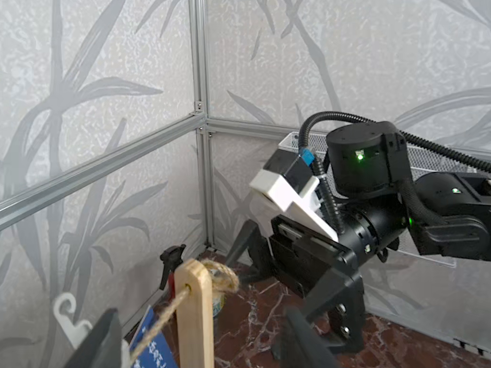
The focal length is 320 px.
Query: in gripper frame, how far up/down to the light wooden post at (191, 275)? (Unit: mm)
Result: down: 106
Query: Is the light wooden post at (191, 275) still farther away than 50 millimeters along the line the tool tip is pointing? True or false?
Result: True.
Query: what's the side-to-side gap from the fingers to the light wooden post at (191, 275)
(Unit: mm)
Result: left: 7
